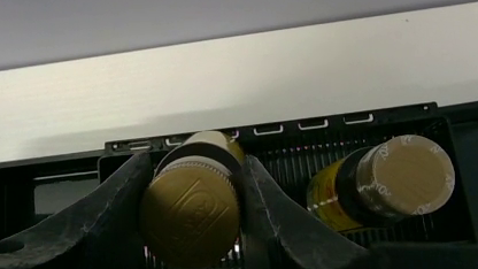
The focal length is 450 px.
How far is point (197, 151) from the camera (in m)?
0.14
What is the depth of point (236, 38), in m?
0.35
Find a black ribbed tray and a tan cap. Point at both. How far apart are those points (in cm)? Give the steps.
Black ribbed tray: pixel (41, 193), depth ~ 32.3 cm
Tan cap: pixel (191, 210), depth ~ 11.3 cm
Gap across the image ~ 12.1 cm
Depth gap = 32.3 - 11.3 = 21.0 cm
Straight-line distance = sqrt(gap across the image**2 + depth gap**2) = sqrt(12.1**2 + 21.0**2) = 24.2 cm
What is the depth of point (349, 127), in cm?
27.0
